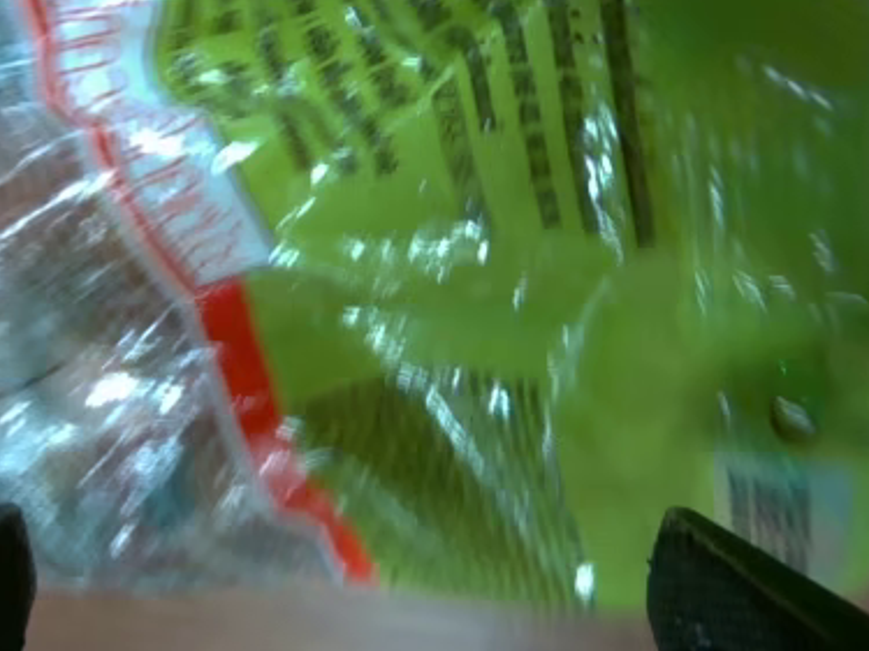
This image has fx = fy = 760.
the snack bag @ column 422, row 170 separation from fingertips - 5.5 centimeters.
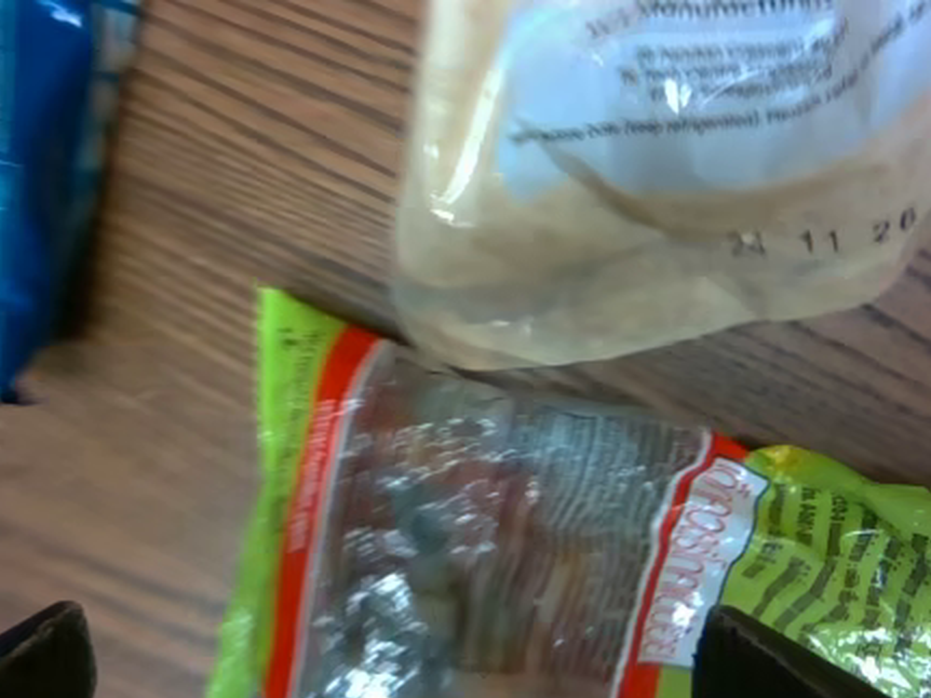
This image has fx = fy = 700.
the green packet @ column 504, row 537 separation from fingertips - 6.6 centimeters.
